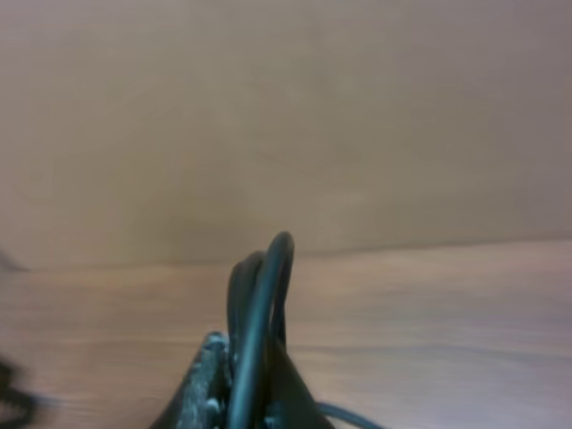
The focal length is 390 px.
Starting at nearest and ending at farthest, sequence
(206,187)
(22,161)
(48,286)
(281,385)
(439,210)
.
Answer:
(281,385)
(439,210)
(206,187)
(22,161)
(48,286)

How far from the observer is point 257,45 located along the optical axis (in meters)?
0.429

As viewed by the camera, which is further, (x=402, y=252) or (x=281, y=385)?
(x=402, y=252)

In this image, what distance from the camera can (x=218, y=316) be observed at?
0.628 meters

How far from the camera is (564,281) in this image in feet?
1.633

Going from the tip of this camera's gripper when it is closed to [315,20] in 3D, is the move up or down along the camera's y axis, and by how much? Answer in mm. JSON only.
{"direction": "up", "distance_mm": 235}

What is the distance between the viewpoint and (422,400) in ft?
1.471

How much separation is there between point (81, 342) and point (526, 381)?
26.84 inches

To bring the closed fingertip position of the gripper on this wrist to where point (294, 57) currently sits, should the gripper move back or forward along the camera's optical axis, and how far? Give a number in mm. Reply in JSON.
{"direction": "forward", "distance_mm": 337}

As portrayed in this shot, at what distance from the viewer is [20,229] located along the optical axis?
791 mm

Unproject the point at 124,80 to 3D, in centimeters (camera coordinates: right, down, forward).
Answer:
(-21.2, -17.6, 48.9)

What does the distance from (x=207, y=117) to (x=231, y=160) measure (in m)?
0.072

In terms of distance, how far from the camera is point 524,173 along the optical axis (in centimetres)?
48.7

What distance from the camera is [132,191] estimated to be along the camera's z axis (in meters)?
0.636

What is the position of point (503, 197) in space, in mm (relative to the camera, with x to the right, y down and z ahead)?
(277, -22, 516)

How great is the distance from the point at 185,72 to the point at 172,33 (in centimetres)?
4.6

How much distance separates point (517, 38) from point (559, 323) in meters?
0.316

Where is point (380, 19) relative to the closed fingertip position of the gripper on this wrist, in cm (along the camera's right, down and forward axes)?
(10.1, -22.8, 29.6)

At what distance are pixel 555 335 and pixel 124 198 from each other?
637 mm

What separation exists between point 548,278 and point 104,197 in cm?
67.6

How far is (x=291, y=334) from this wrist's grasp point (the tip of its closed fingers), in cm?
48.9

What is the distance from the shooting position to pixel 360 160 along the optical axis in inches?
20.27

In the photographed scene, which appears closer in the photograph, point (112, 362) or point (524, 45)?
point (524, 45)

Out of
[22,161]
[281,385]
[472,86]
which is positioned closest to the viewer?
[281,385]

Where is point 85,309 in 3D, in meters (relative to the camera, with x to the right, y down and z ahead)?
(-0.403, 0.190, 0.744)

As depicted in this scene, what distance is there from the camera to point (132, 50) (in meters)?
0.457
